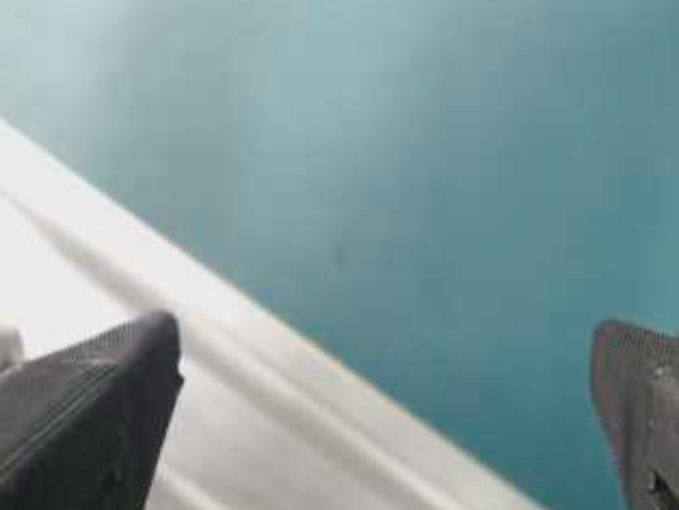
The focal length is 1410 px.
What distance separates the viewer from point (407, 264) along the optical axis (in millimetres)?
348

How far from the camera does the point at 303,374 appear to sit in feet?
1.05

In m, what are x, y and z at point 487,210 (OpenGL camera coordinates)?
(0.037, 0.011, -0.355)

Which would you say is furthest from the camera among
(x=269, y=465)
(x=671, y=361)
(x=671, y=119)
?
(x=671, y=119)

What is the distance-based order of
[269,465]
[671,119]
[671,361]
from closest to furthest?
[671,361] < [269,465] < [671,119]

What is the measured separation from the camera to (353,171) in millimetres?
356

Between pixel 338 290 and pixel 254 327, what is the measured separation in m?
0.03

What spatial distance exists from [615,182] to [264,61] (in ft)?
0.31

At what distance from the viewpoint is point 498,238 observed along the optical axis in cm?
35.2

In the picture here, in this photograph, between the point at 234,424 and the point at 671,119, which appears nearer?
the point at 234,424

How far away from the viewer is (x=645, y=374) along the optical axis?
0.13m

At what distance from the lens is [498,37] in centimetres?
37.2

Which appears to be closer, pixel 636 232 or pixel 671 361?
pixel 671 361

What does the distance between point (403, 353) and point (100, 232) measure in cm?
7.7

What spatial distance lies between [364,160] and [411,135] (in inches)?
0.57

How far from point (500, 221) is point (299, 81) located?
0.208 feet

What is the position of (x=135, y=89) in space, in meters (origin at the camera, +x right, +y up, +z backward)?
(-0.052, 0.042, -0.361)

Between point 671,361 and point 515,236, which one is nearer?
point 671,361

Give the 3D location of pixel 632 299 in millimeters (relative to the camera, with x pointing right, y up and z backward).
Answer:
(73, -11, -349)

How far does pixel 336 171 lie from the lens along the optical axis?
1.167 feet

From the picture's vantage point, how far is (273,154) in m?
0.36

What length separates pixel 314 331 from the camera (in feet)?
1.11

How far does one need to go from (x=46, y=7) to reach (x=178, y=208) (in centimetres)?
6.6
